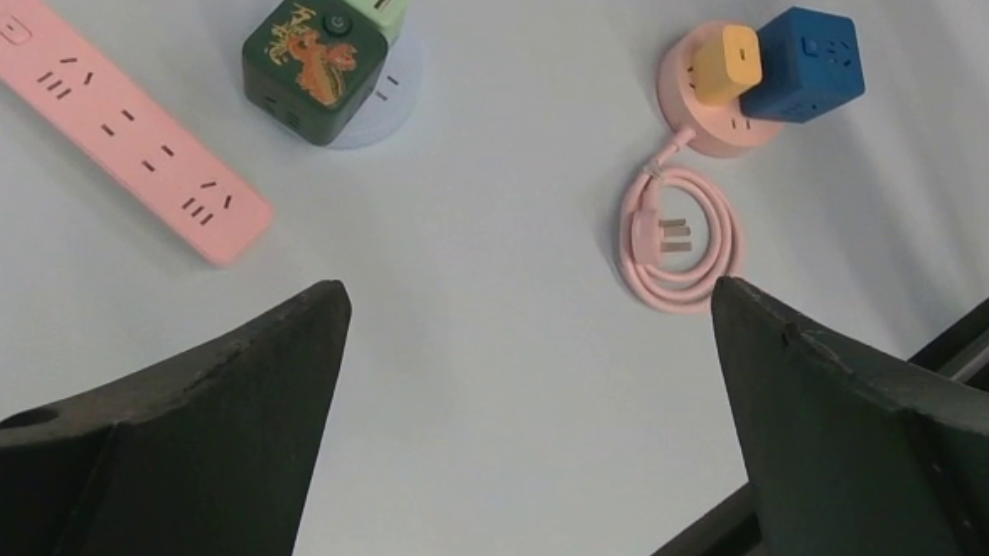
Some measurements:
Would moving the gripper right in the camera's view bring it closer to the long pink power strip?
no
If you were moving the dark green cube socket seen at 314,58 instead, would you move it right or left, as the camera sees it, to put it dead centre?
right
If a vertical line is drawn on the image halfway between the long pink power strip and the blue cube seen at 811,66, is the long pink power strip to its left or right?
left
Would pulling the blue cube seen at 811,66 to the right bring it closer to the centre of the photo?
no
In a camera coordinate system whose z axis points into the scene, would the round pink socket seen at 725,133 sit at a lower z than the dark green cube socket seen at 314,58?
no
To crop away whatever lies beyond the yellow plug, on the side opposite the dark green cube socket seen at 314,58, which edge of the image would you trim, right or left?
right
